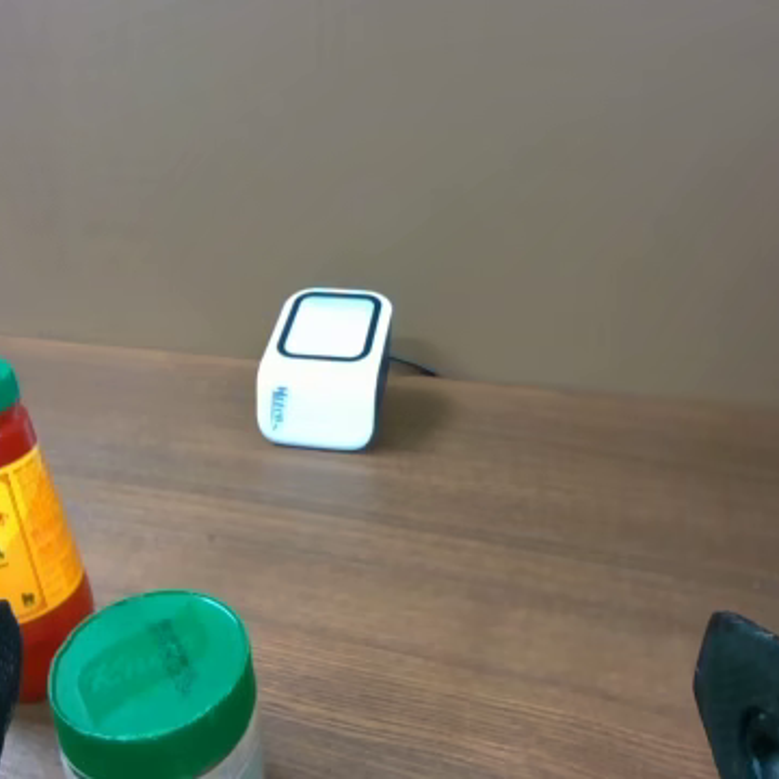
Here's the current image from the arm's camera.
Distance between end-effector fingertips and the bottle @ <3, 542> (m)? No need to be exact. Answer in a sentence.
Answer:
The bottle @ <3, 542> is located 0.24 m from the end effector's fingertips.
The white scanner, left or right of the fingertips, and how much (m)? No need to be exact. Answer in a sentence.
Answer:
The horizontal offset in the image from the tool tip to the white scanner is 0.03 m to the left.
if the hand moves 0.7 m straight ahead, does it still fall short of the white scanner
Answer yes or no.
Answer:
no
